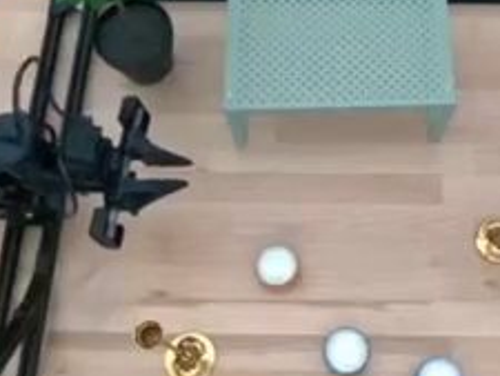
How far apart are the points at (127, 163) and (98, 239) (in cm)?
10.2
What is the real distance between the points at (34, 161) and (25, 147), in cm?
2.9
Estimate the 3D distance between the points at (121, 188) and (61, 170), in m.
0.083
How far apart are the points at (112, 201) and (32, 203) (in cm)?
17.7
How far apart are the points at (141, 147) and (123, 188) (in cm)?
5.4
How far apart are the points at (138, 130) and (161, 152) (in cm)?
3.8
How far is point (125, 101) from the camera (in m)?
0.863
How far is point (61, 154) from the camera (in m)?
0.843
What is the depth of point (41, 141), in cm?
80.6
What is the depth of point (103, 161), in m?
0.832
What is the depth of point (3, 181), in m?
0.831
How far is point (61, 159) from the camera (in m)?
0.839
